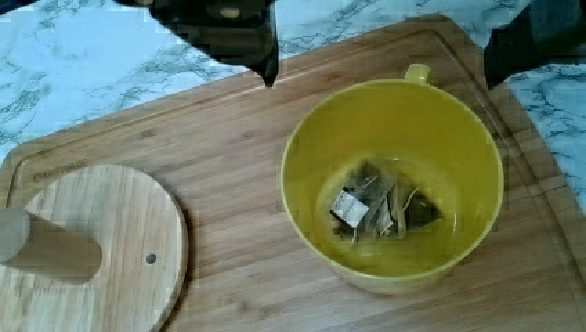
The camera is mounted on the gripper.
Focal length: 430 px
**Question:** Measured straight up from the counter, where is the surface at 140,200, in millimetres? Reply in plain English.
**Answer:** Relative to the counter, the height of the surface at 140,200 is 43 millimetres.

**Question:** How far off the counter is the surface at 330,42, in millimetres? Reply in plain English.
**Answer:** Measured up from the counter, the surface at 330,42 is at 0 millimetres.

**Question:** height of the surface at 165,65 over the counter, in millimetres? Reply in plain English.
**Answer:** The surface at 165,65 is 0 millimetres above the counter.

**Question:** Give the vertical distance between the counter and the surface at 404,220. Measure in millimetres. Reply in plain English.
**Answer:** Measured up from the counter, the surface at 404,220 is at 39 millimetres.

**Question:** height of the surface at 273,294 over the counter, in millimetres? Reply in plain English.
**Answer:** Relative to the counter, the height of the surface at 273,294 is 17 millimetres.

